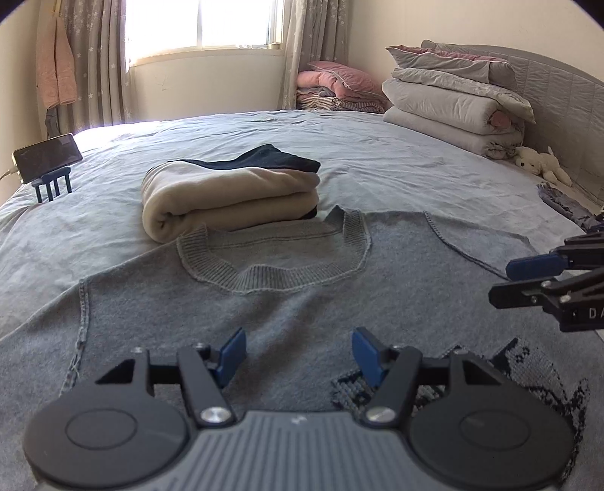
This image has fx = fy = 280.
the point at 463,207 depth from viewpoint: 39.1 centimeters
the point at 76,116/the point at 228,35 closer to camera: the point at 76,116
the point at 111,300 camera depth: 18.2 centimeters
